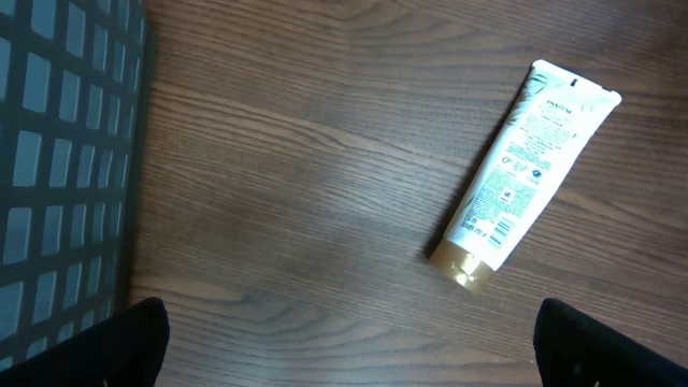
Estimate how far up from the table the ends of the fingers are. The fingertips are 21.6 cm off the table.
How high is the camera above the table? The camera is 31.2 cm above the table.
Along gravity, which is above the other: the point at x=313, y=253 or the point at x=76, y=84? The one that's higher is the point at x=76, y=84.
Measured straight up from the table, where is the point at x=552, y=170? The point at x=552, y=170 is 3.9 cm above the table.
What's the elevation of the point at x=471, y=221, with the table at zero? Relative to the table, the height of the point at x=471, y=221 is 3.8 cm.
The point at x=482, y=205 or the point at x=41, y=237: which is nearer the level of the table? Of the point at x=482, y=205 and the point at x=41, y=237, the point at x=482, y=205 is lower.
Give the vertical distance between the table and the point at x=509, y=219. Measured up from the table, the point at x=509, y=219 is at 4.4 cm.
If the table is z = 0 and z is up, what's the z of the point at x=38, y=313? Measured up from the table, the point at x=38, y=313 is at 12.3 cm.
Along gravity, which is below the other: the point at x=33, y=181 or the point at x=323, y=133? The one that's lower is the point at x=323, y=133.
